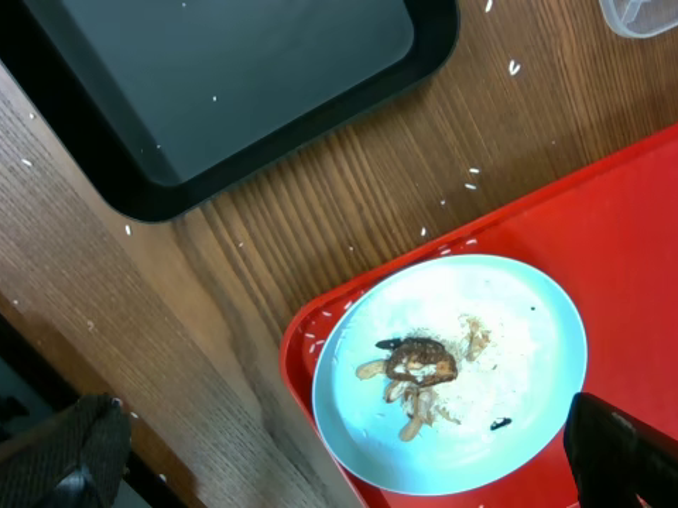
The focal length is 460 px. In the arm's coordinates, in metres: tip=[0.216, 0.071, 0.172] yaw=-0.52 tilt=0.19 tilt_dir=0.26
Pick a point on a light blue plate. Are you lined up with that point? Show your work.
Light blue plate: at (441, 464)
Spot straight below the gripper: (303, 211)
Error right in the image ≈ 0.096 m
Error up in the image ≈ -0.190 m
Image right, in the arm's axes = (cos(yaw), sin(yaw)) = (cos(-0.52), sin(-0.52)) = (0.868, -0.497)
Image up, in the arm's axes = (-sin(yaw), cos(yaw)) = (0.497, 0.868)
Move = error right · image right + error up · image up = 0.096 · (0.868, -0.497) + (-0.190) · (0.497, 0.868) = (-0.011, -0.213) m
Goal = tip + move = (0.216, 0.071) + (-0.011, -0.213) = (0.205, -0.142) m
Distance to move = √((-0.011)² + (-0.213)²) = 0.213 m
Lined up (within 0.02 m)? 0.213 ≥ 0.02, so no
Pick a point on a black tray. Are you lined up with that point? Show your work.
Black tray: at (153, 181)
Spot straight below the gripper: (303, 211)
Error right in the image ≈ -0.082 m
Error up in the image ≈ 0.021 m
Image right, in the arm's axes = (cos(yaw), sin(yaw)) = (cos(-0.52), sin(-0.52)) = (0.868, -0.497)
Image up, in the arm's axes = (-sin(yaw), cos(yaw)) = (0.497, 0.868)
Move = error right · image right + error up · image up = -0.082 · (0.868, -0.497) + 0.021 · (0.497, 0.868) = (-0.061, 0.059) m
Goal = tip + move = (0.216, 0.071) + (-0.061, 0.059) = (0.155, 0.130) m
Distance to move = √((-0.061)² + 0.059²) = 0.085 m
Lined up (within 0.02 m)? 0.085 ≥ 0.02, so no
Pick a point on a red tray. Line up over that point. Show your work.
Red tray: at (658, 232)
Spot straight below the gripper: (303, 211)
Error right in the image ≈ 0.236 m
Error up in the image ≈ -0.018 m
Image right, in the arm's axes = (cos(yaw), sin(yaw)) = (cos(-0.52), sin(-0.52)) = (0.868, -0.497)
Image up, in the arm's axes = (-sin(yaw), cos(yaw)) = (0.497, 0.868)
Move = error right · image right + error up · image up = 0.236 · (0.868, -0.497) + (-0.018) · (0.497, 0.868) = (0.196, -0.133) m
Goal = tip + move = (0.216, 0.071) + (0.196, -0.133) = (0.412, -0.062) m
Distance to move = √(0.196² + (-0.133)²) = 0.237 m
Lined up before moving (within 0.02 m)? 0.237 ≥ 0.02, so no
